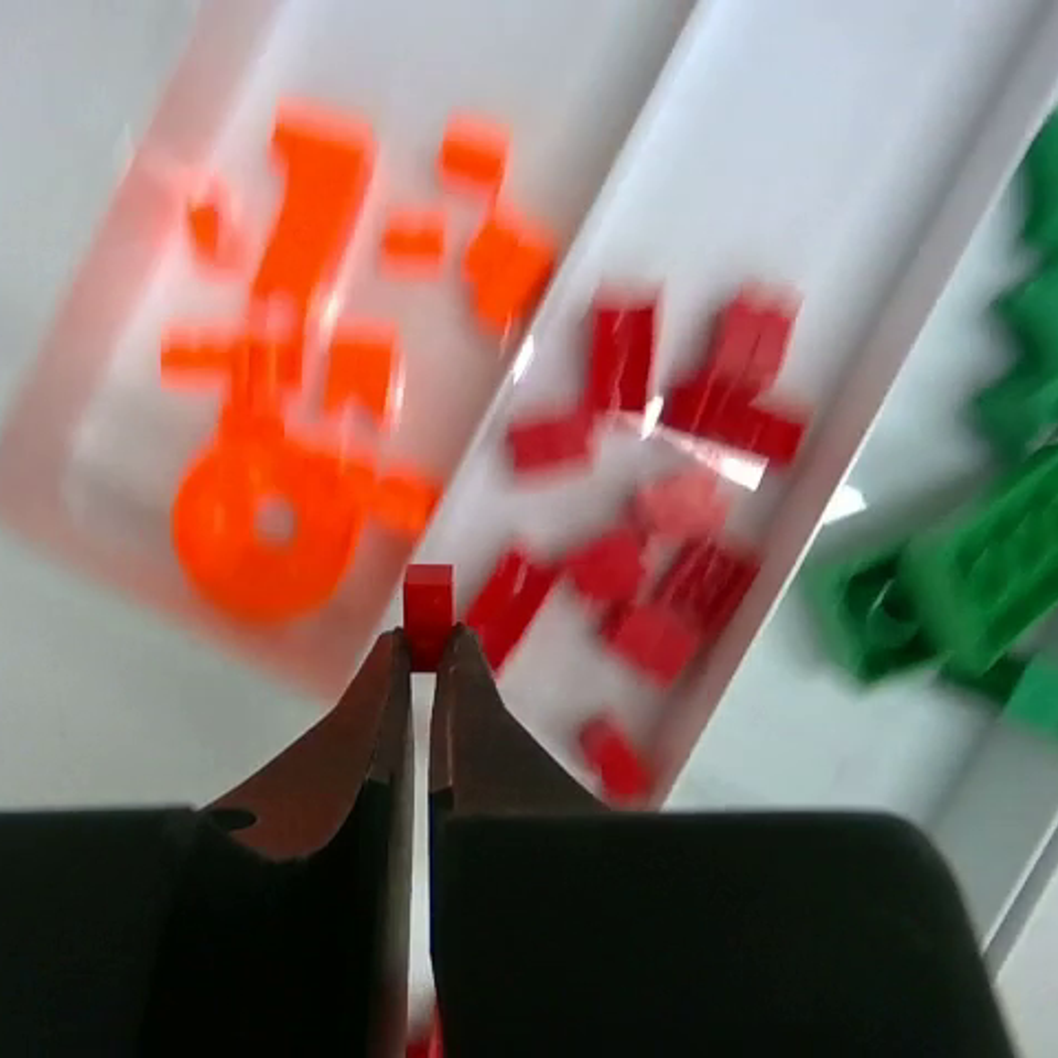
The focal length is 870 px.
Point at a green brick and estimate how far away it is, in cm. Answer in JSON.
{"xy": [1001, 563], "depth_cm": 20.6}
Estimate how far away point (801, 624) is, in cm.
23.4
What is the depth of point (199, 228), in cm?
22.5
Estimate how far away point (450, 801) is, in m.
0.08
